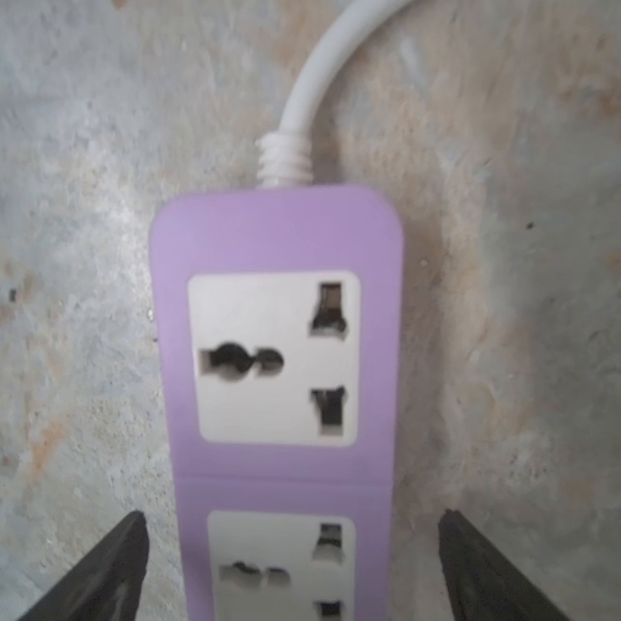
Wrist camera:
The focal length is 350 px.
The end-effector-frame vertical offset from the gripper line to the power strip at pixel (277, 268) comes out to 6.7 cm up.
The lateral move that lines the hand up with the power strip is 0.4 cm to the left.
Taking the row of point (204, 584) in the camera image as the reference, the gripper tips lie above it.
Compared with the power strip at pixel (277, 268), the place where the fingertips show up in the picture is lower.
